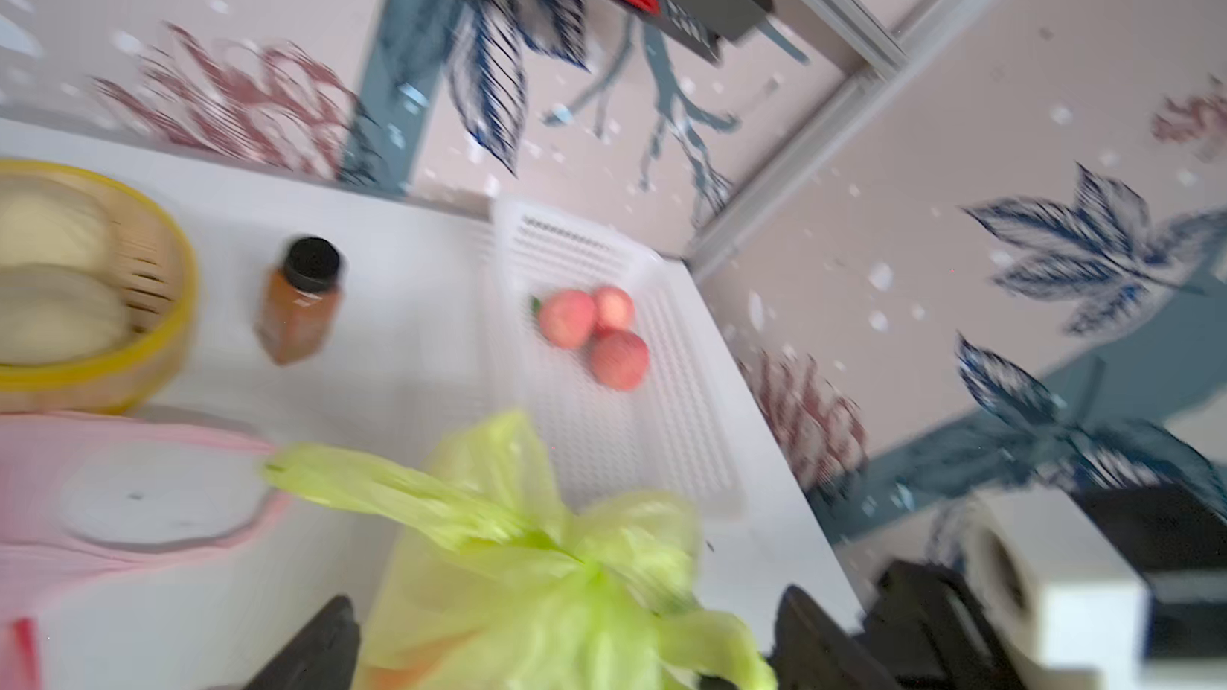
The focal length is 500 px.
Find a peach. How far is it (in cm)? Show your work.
Position in the image: (617, 353)
Edges: (590, 360), (649, 360)
Size in the image = 649 - 590 = 59 px
True size ≈ 6.9 cm
Depth = focal length · true size / size in the image = 500 · 6.9 / 59 = 58.5 cm
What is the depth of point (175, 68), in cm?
46.7
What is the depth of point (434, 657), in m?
0.21
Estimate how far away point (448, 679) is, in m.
0.20
